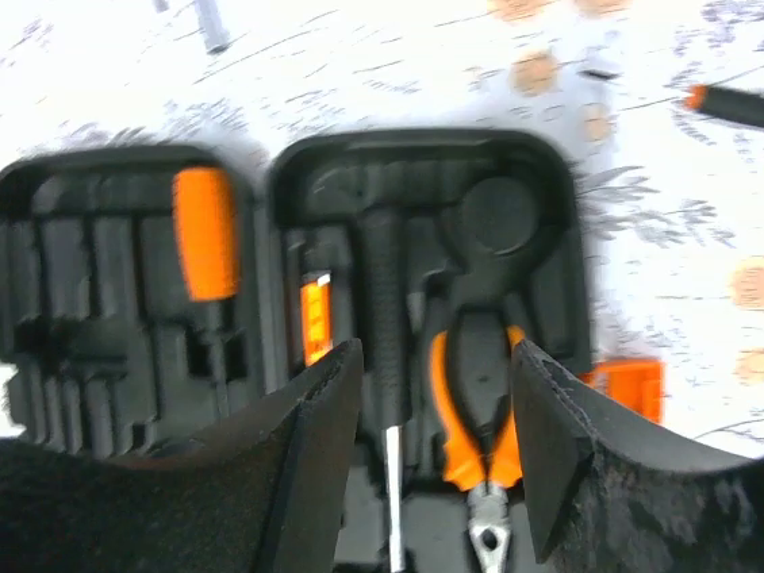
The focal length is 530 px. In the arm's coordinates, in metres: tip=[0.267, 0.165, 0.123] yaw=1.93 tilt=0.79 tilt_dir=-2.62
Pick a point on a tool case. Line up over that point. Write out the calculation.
Tool case: pixel (103, 335)
Where the gripper would land: (470, 307)
Gap right in the image ≈ -0.200 m
Gap up in the image ≈ -0.021 m
Image right, in the arm's axes = (cos(yaw), sin(yaw)) = (cos(1.93), sin(1.93)) = (-0.352, 0.936)
Image up, in the arm's axes = (-sin(yaw), cos(yaw)) = (-0.936, -0.352)
Move = gap right · image right + gap up · image up = -0.200 · (-0.352, 0.936) + (-0.021) · (-0.936, -0.352) = (0.090, -0.180) m
Target = tip + move = (0.267, 0.165) + (0.090, -0.180) = (0.357, -0.015) m
Length of the move = √(0.090² + (-0.180)²) = 0.201 m
Lined up before the move (within 0.02 m)? 0.201 ≥ 0.02, so no
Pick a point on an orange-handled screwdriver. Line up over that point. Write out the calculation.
Orange-handled screwdriver: pixel (206, 237)
Where the gripper would land: (470, 307)
Gap right in the image ≈ -0.124 m
Gap up in the image ≈ 0.033 m
Image right, in the arm's axes = (cos(yaw), sin(yaw)) = (cos(1.93), sin(1.93)) = (-0.352, 0.936)
Image up, in the arm's axes = (-sin(yaw), cos(yaw)) = (-0.936, -0.352)
Move = gap right · image right + gap up · image up = -0.124 · (-0.352, 0.936) + 0.033 · (-0.936, -0.352) = (0.013, -0.128) m
Target = tip + move = (0.267, 0.165) + (0.013, -0.128) = (0.280, 0.037) m
Length of the move = √(0.013² + (-0.128)²) = 0.129 m
Lined up before the move (within 0.02 m)? 0.129 ≥ 0.02, so no
